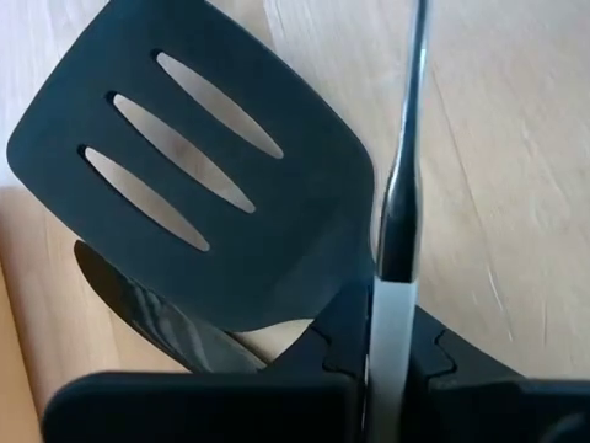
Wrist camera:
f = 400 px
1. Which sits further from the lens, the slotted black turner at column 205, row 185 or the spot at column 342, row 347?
The slotted black turner at column 205, row 185
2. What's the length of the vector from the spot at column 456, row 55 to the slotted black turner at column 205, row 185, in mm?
Around 91 millimetres
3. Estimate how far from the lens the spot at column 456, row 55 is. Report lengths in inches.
Around 4.5 inches
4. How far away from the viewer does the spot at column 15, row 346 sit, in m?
Around 0.176 metres
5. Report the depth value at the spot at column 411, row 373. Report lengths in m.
Around 0.063 metres
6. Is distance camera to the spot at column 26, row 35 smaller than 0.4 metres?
Yep
